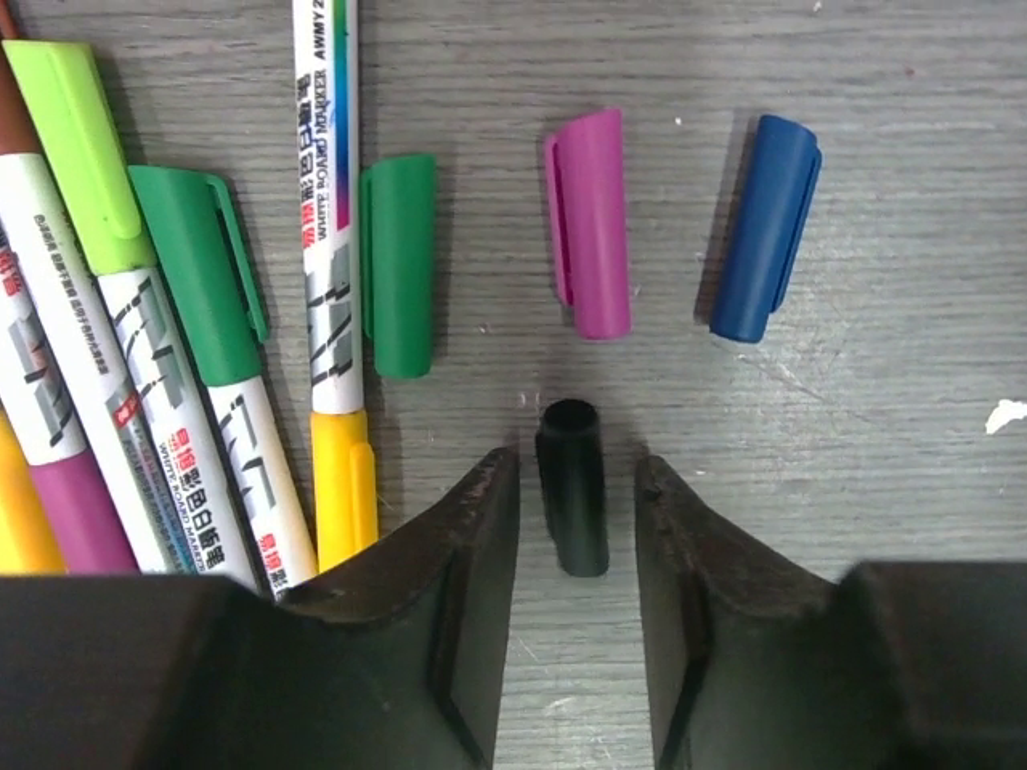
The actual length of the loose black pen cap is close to 4 cm.
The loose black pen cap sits 14 cm from the camera.
